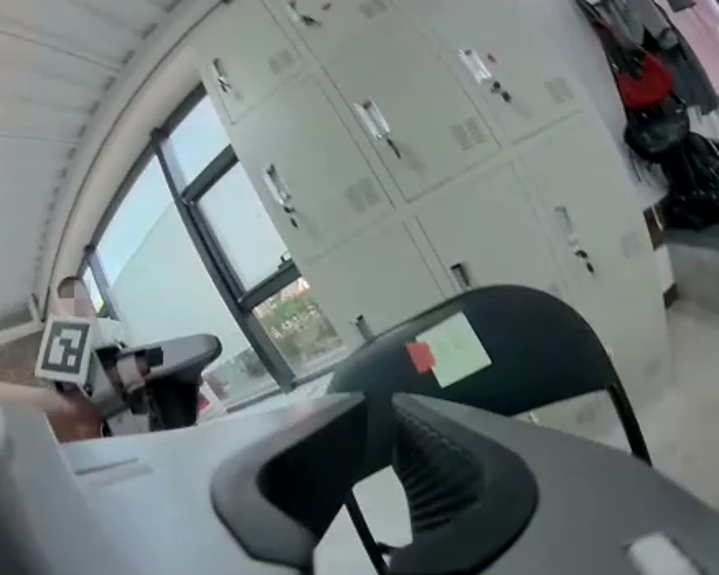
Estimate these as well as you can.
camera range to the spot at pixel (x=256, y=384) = 67.8 inches
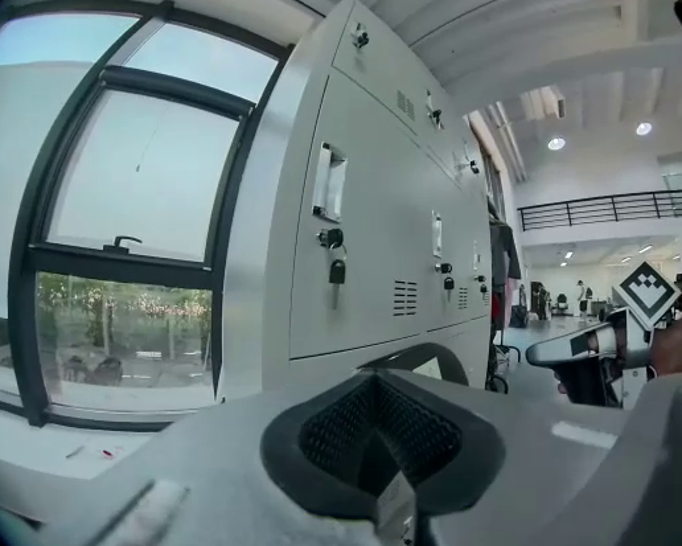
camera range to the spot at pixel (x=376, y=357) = 10.9 inches
